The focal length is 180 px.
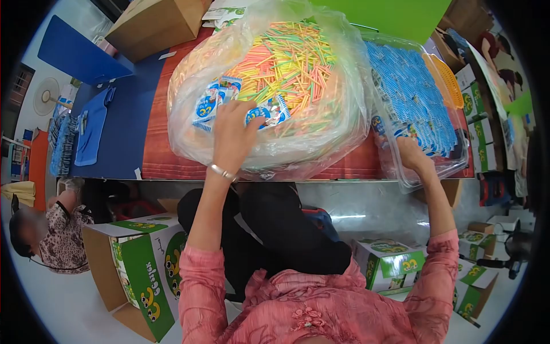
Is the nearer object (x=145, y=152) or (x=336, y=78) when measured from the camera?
(x=336, y=78)

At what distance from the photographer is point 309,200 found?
1019mm

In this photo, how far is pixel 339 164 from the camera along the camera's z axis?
443mm

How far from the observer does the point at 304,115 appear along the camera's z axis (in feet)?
1.13

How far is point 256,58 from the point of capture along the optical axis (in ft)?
1.17

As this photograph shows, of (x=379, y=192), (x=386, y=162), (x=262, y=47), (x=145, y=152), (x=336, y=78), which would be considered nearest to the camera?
(x=336, y=78)

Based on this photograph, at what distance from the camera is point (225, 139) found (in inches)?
10.67

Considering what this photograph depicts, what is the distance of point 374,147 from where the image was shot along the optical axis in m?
0.45

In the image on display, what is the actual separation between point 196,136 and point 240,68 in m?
0.19

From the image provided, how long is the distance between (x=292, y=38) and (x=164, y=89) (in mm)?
469

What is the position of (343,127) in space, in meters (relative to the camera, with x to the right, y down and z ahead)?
(0.146, -0.088, 0.324)

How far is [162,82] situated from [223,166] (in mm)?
532

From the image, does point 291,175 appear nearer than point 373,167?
Yes

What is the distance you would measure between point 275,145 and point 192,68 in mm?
332

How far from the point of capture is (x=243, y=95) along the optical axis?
374 mm

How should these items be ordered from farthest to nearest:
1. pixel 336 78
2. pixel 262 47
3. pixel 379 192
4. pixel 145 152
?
pixel 379 192 > pixel 145 152 > pixel 262 47 > pixel 336 78

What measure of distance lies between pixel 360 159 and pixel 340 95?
19.6 centimetres

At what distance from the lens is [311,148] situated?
1.084 ft

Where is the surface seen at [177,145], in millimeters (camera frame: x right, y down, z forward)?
(-192, -57, 332)

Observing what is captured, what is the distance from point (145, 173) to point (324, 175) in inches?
22.08

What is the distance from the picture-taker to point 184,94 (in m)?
0.28

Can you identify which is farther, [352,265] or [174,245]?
[174,245]

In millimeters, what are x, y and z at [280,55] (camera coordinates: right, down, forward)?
(26, -281, 361)
